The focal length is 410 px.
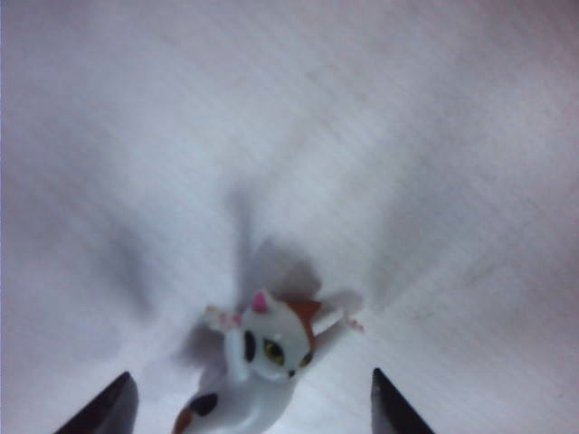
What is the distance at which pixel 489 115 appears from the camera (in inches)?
3.69

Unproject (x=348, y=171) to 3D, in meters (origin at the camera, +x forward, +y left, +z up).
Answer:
(0.098, -0.013, 0.011)

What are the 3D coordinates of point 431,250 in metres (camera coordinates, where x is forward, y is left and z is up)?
(0.107, -0.036, -0.009)

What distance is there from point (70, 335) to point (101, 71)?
0.240 ft

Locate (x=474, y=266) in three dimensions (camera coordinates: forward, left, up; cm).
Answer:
(11.0, -4.8, -1.3)

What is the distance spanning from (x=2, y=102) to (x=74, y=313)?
0.184 ft

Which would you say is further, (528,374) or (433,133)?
(528,374)

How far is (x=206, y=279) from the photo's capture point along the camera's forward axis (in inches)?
4.31

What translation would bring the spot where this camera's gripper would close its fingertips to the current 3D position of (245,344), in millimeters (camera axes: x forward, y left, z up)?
(1, 3, 7)

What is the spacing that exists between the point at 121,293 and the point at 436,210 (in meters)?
0.085

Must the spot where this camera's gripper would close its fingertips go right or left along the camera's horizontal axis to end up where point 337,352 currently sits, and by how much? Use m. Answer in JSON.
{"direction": "right", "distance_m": 0.022}

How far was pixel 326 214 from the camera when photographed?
103 millimetres

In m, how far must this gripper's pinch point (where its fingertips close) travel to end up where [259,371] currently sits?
0.002

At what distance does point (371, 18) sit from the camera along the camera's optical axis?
85mm

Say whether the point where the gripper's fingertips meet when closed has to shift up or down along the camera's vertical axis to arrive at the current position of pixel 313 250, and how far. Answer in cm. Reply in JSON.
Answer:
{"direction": "up", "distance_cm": 2.8}

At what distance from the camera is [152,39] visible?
0.086 metres

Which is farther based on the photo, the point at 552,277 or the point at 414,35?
the point at 552,277

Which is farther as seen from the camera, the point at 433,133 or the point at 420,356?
the point at 420,356

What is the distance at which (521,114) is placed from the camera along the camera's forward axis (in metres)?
0.094

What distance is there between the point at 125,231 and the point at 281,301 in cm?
4.4

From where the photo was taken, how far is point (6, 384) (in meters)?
0.122

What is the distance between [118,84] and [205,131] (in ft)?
0.068

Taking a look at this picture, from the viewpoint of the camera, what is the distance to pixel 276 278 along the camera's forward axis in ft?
0.360

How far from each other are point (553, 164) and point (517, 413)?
0.272 ft

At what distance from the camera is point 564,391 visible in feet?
0.422
